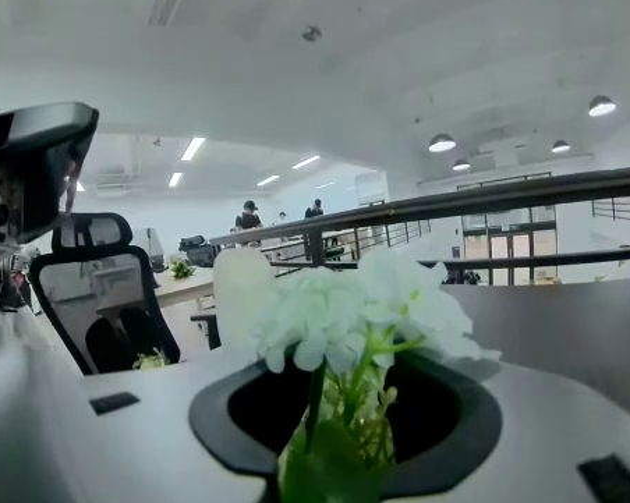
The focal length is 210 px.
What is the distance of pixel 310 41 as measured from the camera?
161.5cm

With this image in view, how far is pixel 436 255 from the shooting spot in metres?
7.339

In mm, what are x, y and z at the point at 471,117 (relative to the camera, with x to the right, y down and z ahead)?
(3774, -3286, 3701)

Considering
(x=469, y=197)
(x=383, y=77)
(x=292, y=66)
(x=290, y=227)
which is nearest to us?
(x=469, y=197)

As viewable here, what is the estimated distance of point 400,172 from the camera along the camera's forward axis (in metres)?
5.247

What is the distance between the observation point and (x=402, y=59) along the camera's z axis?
243.9cm

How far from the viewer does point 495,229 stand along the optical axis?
19.285 feet

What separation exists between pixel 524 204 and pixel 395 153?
525.2cm

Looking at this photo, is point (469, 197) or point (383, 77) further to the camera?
point (383, 77)

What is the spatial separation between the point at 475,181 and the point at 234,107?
23.449ft

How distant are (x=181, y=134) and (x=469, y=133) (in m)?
6.567

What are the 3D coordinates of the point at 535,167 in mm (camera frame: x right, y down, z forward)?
(6650, -2481, 4027)

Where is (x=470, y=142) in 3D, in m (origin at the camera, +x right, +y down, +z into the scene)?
(4.482, -3.174, 4.664)

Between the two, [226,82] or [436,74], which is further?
[436,74]

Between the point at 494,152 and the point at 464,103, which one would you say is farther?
the point at 494,152

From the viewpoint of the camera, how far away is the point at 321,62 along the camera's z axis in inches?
102.99

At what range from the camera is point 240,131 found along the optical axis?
2315mm

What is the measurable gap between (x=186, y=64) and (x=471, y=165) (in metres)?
7.387

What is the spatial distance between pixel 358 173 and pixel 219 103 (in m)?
4.240

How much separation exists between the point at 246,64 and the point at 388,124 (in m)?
3.659

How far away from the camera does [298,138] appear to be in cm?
290.3

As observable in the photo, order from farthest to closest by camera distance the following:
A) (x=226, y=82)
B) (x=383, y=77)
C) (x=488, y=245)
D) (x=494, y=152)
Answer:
(x=488, y=245) → (x=494, y=152) → (x=383, y=77) → (x=226, y=82)

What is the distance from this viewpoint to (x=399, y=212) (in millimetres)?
697
